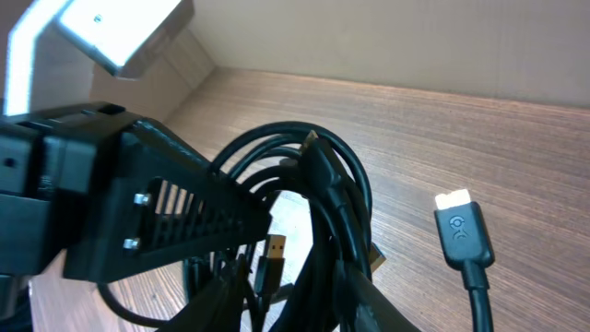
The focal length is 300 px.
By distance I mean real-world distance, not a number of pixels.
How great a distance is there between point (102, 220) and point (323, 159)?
0.090 m

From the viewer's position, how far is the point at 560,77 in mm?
363

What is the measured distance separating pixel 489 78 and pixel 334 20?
0.262 metres

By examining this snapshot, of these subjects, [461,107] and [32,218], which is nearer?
[32,218]

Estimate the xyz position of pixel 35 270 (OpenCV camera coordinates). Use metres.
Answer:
(-0.082, 0.033, 0.094)

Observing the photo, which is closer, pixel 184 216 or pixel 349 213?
pixel 349 213

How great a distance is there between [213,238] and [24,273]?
6.9cm

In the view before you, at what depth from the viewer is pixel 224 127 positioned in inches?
29.40

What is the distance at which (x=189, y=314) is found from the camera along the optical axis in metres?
0.061

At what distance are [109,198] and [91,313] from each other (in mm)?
620

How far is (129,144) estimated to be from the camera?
0.114 metres

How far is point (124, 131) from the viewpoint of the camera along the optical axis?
11.5cm

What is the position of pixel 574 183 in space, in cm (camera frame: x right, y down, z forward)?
(31.2, 2.1, 32.7)

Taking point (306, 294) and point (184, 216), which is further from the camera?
point (184, 216)

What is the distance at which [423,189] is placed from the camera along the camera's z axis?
0.406 m

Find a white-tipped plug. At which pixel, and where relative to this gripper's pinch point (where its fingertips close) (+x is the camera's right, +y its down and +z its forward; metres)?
[458, 229], offset (0.058, -0.013, 0.007)

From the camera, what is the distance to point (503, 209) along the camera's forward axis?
0.345 m

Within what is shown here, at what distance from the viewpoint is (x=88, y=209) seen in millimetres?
113
